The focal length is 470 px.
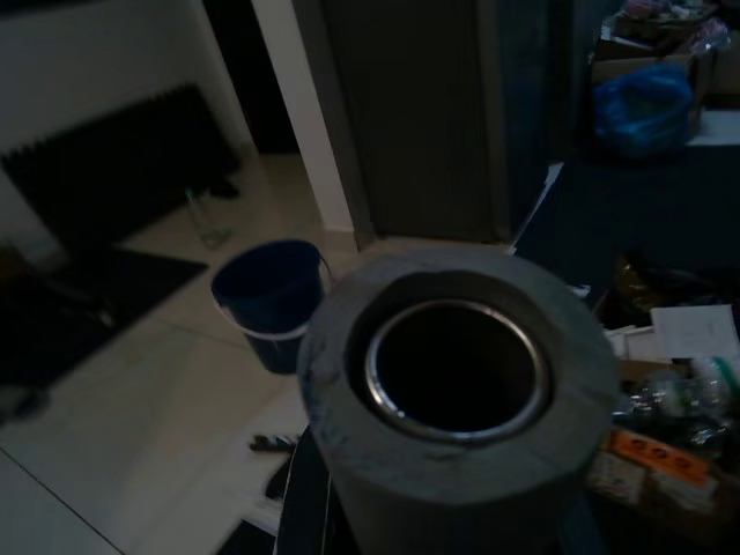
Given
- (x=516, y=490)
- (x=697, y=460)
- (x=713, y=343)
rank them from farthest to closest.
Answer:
(x=713, y=343) → (x=697, y=460) → (x=516, y=490)

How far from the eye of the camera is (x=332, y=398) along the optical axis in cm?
8.8

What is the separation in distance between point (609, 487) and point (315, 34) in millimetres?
1295

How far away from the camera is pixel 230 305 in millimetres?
1096

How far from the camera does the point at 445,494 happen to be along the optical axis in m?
0.076

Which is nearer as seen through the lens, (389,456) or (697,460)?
(389,456)

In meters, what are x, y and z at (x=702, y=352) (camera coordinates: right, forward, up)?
(0.603, 0.857, -0.138)

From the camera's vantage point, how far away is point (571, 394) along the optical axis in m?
0.085

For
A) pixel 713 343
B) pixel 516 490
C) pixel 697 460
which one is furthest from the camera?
pixel 713 343

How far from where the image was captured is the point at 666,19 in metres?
1.802

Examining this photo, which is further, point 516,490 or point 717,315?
point 717,315

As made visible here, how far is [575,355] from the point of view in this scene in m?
0.089

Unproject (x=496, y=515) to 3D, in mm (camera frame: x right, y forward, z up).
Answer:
(21, 77, -39)

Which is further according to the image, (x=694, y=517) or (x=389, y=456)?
(x=694, y=517)

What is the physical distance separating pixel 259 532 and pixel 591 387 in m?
0.961

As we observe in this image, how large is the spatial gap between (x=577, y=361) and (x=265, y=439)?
3.458 feet

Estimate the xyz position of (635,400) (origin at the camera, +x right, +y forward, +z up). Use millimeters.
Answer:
(458, 816, -216)

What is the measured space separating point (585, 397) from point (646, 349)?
942 mm

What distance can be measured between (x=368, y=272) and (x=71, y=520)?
123.6cm

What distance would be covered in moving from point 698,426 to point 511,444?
87.6cm

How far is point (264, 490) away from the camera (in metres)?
0.961

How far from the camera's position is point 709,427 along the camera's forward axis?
762 mm

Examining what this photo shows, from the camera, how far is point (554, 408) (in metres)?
0.084
